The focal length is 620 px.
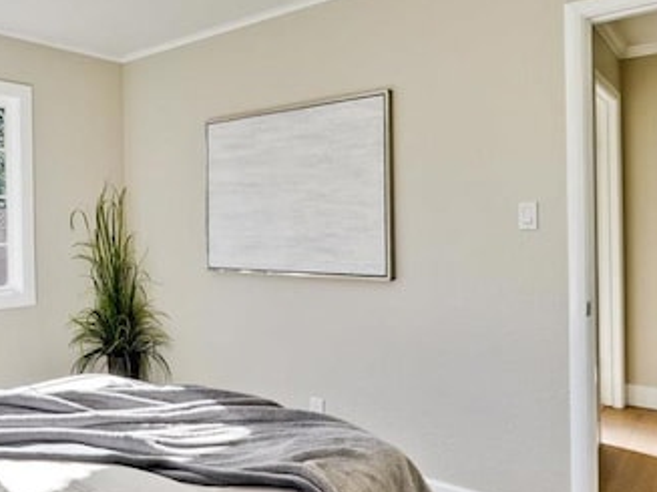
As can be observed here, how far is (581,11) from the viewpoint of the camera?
2.57 meters

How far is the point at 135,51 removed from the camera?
4020 millimetres

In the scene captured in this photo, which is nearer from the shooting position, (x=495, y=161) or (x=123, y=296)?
(x=495, y=161)

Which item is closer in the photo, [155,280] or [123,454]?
[123,454]

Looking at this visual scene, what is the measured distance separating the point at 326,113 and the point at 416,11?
653mm

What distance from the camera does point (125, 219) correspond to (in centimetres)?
418

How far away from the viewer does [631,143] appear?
4603 mm

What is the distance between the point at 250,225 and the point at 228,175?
13.7 inches

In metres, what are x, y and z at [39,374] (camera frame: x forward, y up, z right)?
(3.71, -0.81, -1.82)

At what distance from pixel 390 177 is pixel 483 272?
613mm

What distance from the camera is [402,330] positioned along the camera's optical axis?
10.0 ft

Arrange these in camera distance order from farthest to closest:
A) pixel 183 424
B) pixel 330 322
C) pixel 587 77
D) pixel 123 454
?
pixel 330 322, pixel 587 77, pixel 183 424, pixel 123 454

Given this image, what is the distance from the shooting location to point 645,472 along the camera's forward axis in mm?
3446

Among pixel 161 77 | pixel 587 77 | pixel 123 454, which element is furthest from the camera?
pixel 161 77

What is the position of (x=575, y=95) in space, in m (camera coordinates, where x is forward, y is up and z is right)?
(2.58, 0.60, 0.96)

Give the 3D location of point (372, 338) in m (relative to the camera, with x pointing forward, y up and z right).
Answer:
(3.15, -0.46, 0.20)

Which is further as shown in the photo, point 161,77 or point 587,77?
point 161,77

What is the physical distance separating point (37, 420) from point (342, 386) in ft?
5.59

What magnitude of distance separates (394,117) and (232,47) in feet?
3.97

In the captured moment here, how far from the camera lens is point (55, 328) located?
3798 millimetres

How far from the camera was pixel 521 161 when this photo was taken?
273 centimetres

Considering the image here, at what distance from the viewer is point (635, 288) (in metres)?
4.64

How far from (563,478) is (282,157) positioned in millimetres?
1991
